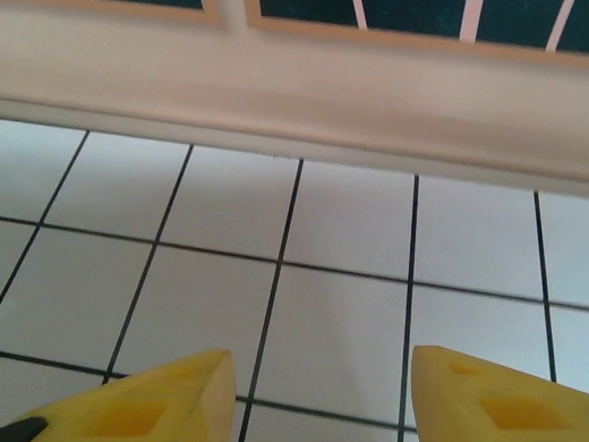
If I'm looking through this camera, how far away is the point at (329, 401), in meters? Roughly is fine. 0.30 m.
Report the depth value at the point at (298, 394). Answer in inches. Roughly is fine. 12 in.
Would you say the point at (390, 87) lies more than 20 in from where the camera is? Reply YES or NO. NO.
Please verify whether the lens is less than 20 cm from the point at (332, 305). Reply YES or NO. NO.
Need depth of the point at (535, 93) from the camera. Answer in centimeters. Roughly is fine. 32 cm.
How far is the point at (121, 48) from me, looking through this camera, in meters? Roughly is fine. 0.37 m.
